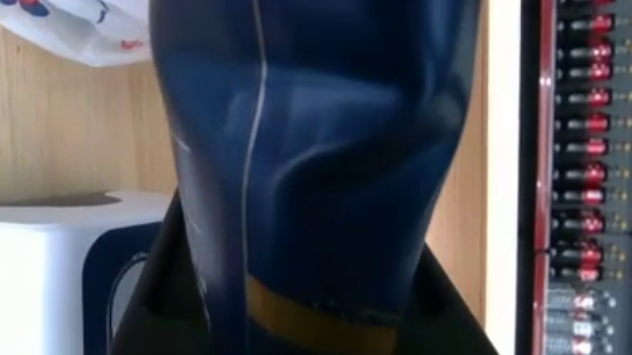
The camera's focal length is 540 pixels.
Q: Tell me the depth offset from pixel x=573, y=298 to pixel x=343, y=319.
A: Around -66.1 inches
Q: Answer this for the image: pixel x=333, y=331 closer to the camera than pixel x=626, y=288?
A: Yes
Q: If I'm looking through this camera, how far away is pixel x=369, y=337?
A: Around 2.5 inches
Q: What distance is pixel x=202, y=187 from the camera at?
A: Around 2.2 inches
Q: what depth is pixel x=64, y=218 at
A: Around 5.6 inches
